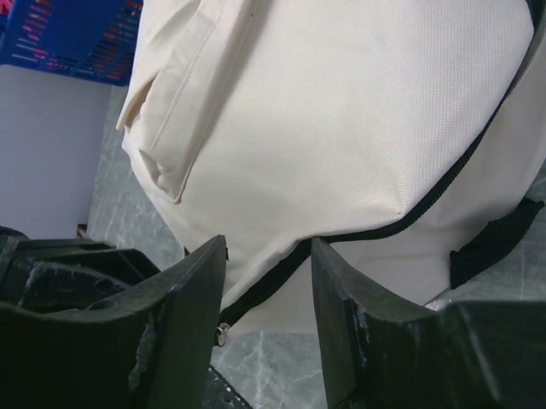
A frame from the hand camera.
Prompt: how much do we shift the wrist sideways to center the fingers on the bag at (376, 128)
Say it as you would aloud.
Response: fifty millimetres right

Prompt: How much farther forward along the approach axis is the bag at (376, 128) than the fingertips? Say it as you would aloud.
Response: forty-six millimetres

